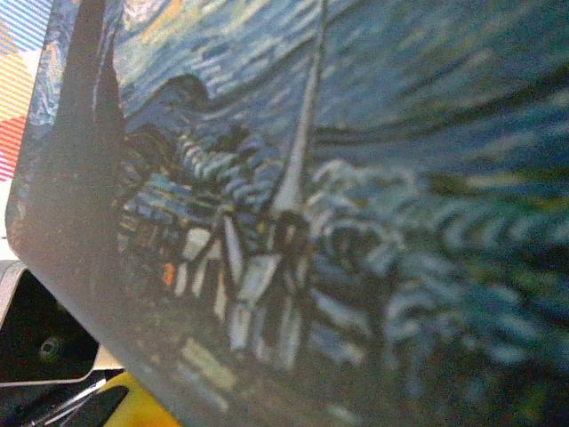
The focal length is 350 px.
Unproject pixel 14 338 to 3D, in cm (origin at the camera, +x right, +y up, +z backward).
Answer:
(-9.1, -4.2, -11.8)

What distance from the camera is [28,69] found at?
0.552m

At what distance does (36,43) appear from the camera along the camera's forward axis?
551 mm

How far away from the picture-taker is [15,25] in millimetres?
531

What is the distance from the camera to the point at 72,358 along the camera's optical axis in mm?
132

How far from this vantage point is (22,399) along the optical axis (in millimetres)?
175

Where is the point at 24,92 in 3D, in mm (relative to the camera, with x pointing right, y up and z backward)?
(-411, 195, -555)

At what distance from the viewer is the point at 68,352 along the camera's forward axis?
0.132 meters

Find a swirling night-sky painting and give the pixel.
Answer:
[311, 178]

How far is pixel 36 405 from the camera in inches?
6.99

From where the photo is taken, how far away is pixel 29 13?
1.762ft
